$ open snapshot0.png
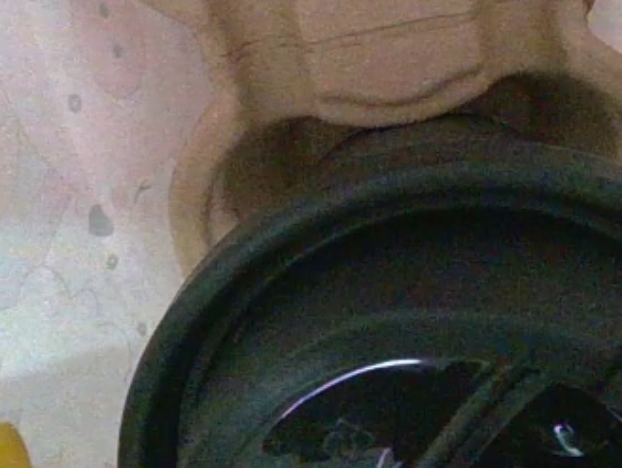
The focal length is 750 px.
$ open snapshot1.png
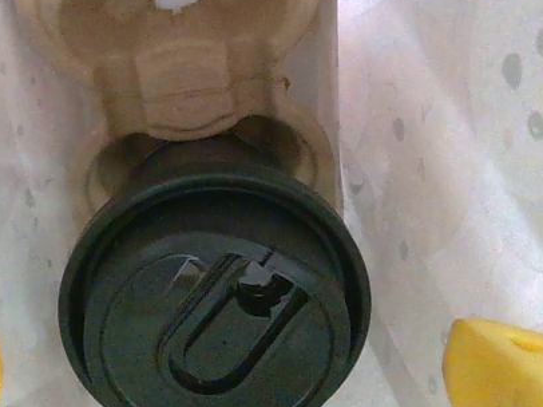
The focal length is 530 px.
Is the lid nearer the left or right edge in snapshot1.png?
Left

